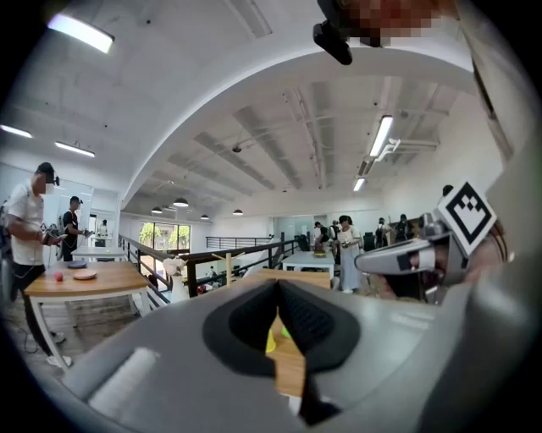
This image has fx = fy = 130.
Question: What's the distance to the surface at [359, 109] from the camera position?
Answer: 1.84 meters

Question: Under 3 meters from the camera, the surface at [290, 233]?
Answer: No

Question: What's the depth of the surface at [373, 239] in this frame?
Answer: 4.59 meters

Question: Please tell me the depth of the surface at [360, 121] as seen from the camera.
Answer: 2.12 meters

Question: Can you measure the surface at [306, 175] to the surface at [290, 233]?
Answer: 3.05 meters

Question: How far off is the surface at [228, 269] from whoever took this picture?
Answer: 0.53 meters

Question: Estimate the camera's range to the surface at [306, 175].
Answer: 5.21 meters

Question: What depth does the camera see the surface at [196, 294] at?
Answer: 0.84 meters

